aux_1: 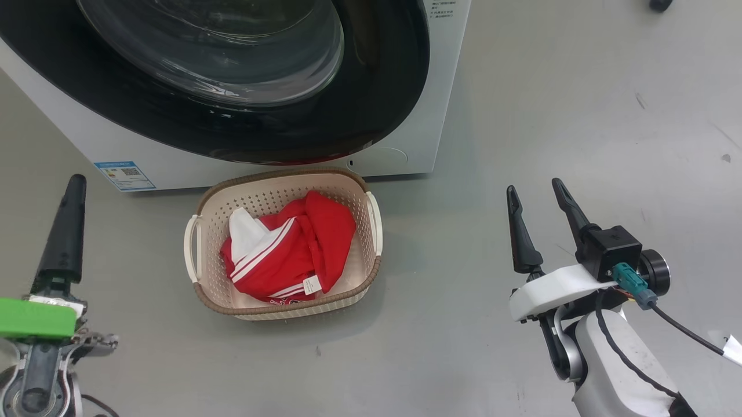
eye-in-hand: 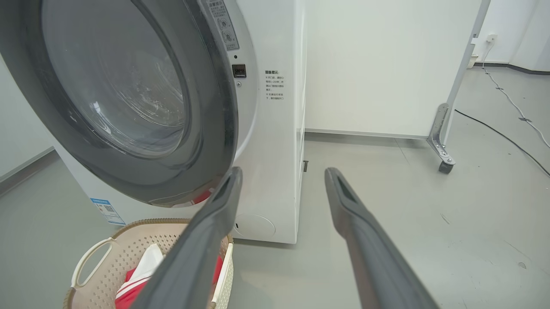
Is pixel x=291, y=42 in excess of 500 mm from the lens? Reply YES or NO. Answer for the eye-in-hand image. NO
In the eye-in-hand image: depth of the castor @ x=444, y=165 It's about 764 mm away.
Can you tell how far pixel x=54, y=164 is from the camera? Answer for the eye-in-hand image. About 913 mm from the camera.
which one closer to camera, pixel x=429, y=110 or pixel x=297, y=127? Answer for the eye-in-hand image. Should be pixel x=297, y=127.
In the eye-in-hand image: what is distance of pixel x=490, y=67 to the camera Maybe 2131 mm.
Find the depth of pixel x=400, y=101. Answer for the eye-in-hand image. Roughly 815 mm from the viewpoint.
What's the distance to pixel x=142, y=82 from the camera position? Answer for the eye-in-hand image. The camera is 383 mm from pixel x=142, y=82.
